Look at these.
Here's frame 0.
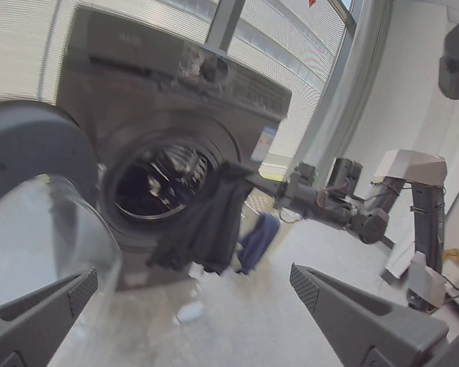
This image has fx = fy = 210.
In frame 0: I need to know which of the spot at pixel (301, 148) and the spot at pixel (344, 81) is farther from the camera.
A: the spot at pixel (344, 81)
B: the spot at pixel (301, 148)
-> B: the spot at pixel (301, 148)
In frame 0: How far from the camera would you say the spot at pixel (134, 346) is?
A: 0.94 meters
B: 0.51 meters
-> B: 0.51 meters
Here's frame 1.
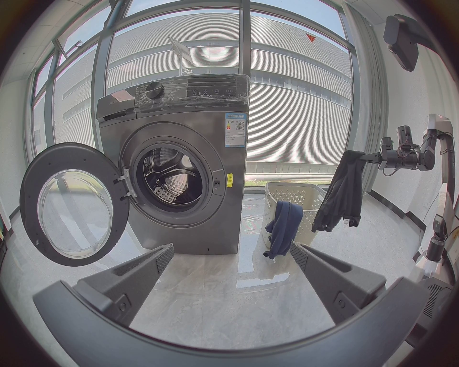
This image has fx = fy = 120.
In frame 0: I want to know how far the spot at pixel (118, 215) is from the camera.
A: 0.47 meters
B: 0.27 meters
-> A: 0.47 meters
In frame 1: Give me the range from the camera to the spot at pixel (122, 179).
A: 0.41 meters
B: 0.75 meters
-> A: 0.41 meters
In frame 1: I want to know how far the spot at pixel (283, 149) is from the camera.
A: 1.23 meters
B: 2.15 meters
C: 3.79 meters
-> A: 1.23 meters
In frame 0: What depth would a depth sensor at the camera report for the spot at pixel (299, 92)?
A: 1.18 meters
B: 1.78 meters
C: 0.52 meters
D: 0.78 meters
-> B: 1.78 meters
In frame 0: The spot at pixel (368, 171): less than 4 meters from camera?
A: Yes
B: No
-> A: Yes
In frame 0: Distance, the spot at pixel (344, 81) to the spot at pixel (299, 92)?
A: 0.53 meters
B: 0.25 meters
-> A: 0.53 meters
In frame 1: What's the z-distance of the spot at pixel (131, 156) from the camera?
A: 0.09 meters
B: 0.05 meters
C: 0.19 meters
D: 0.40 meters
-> D: 0.40 meters
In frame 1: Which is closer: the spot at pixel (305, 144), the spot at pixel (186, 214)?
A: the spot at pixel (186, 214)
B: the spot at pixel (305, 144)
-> A: the spot at pixel (186, 214)
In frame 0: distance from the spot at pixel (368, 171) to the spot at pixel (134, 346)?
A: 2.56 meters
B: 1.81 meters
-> A: 2.56 meters
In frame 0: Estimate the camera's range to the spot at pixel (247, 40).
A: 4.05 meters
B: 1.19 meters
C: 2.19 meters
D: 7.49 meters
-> B: 1.19 meters
